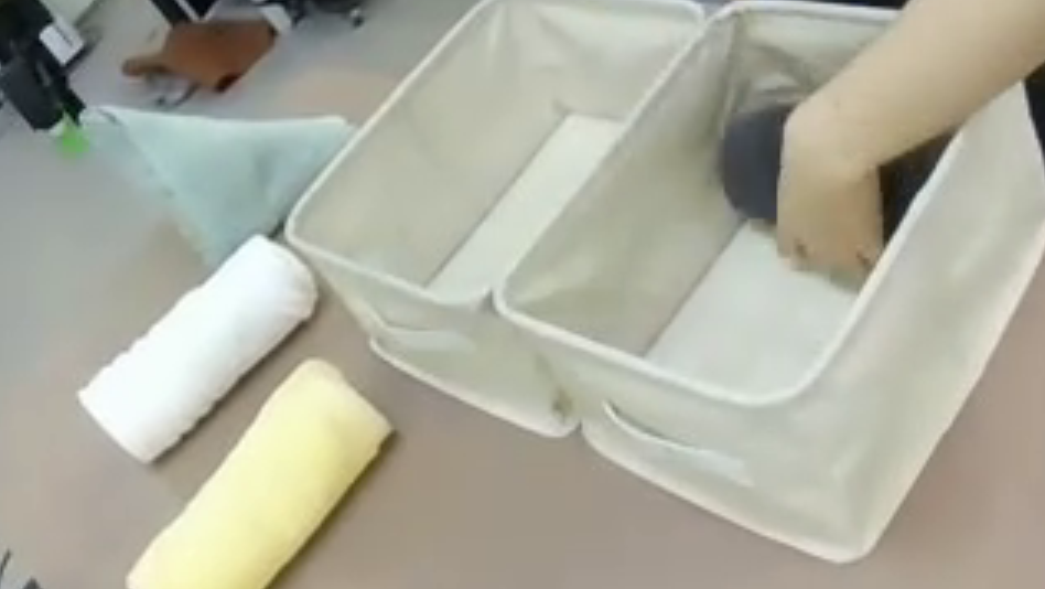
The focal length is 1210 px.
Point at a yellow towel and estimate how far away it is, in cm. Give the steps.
Pixel: (312, 438)
Edge pixels: (217, 472), (301, 542)
Apparent span = √((301 − 217)² + (542 − 472)²) = 109 px
True span ≈ 7.6 cm
Distance from the camera = focal length × true span / apparent span = 1210 × 7.6 / 109 = 84.4 cm
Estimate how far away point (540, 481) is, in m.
0.78
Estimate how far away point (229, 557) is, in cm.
80.7
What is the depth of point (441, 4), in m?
3.04
